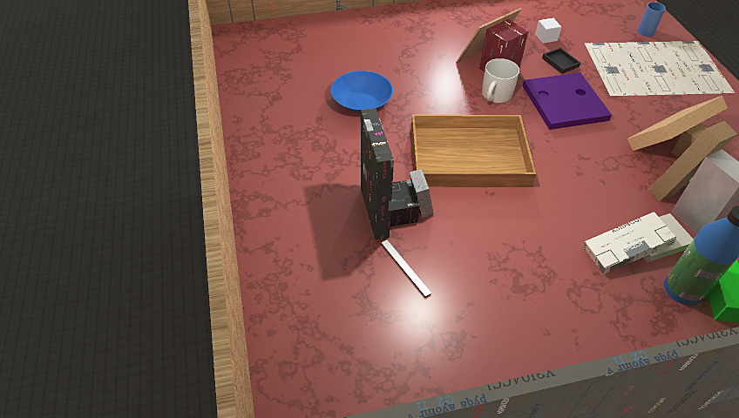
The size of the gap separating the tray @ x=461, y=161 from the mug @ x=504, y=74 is 0.062 metres.
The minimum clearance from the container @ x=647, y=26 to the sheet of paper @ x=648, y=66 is 0.024 metres.
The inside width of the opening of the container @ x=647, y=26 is 0.040 metres.
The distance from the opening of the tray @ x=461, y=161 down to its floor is 0.034 metres.
